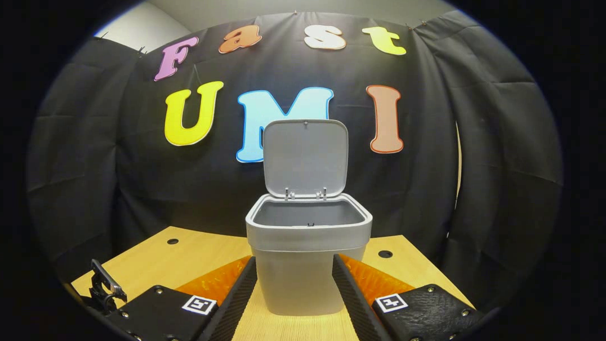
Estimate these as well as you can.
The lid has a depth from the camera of 0.386 m.
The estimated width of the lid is 0.188 m.
